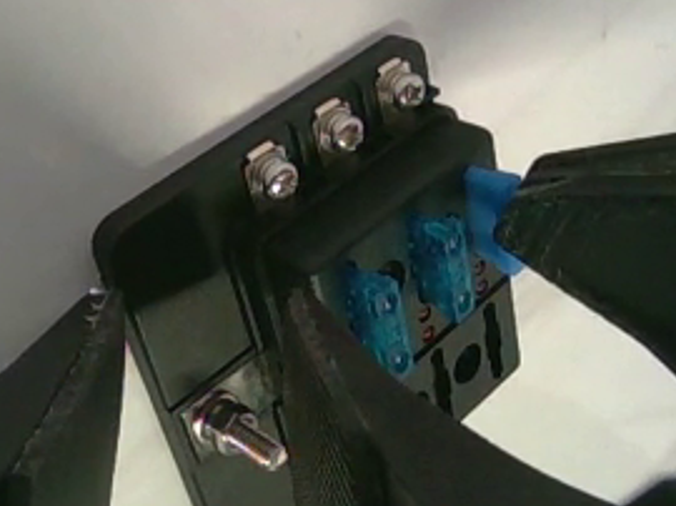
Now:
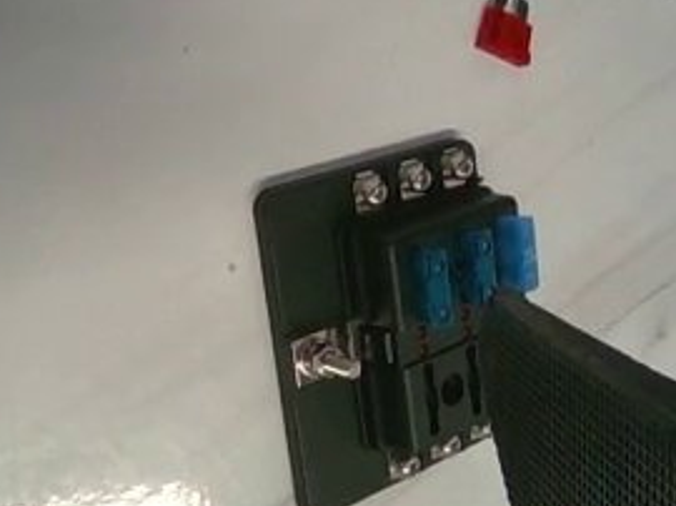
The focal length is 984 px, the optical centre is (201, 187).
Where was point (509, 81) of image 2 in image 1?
out of view
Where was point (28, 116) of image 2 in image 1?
out of view
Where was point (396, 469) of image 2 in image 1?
out of view
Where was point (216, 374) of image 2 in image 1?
hidden
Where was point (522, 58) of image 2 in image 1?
out of view
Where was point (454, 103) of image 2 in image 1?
out of view
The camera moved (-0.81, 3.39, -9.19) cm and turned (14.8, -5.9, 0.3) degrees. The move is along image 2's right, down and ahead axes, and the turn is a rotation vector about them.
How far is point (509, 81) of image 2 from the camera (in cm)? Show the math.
Match in image 1: out of view, so can't triangulate
Estimated depth ≈ 27.8 cm
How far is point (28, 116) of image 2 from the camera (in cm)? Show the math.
Match in image 1: out of view, so can't triangulate
Estimated depth ≈ 20.5 cm
